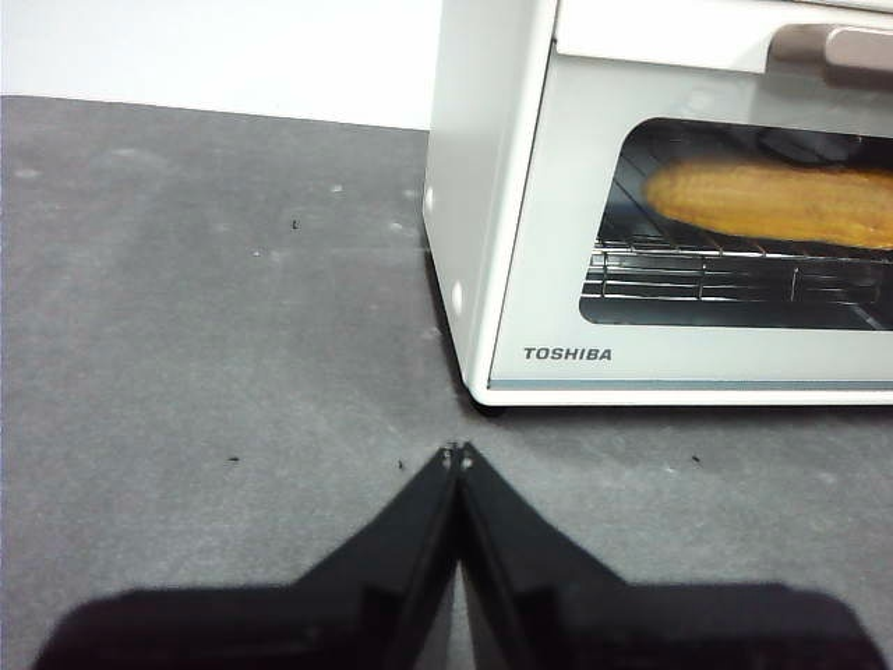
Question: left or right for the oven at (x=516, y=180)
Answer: Right, that's it.

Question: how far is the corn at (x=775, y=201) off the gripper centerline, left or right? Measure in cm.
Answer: 12.6 cm to the right to line up with the corn at (x=775, y=201).

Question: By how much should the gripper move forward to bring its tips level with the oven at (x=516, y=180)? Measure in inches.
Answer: Approx. 5.1 in.

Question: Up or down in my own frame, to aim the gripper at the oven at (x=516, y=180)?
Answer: For pointing at the oven at (x=516, y=180), the required vertical shift in gripper coordinates is up.

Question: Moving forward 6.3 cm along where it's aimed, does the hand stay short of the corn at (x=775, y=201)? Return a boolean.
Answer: true

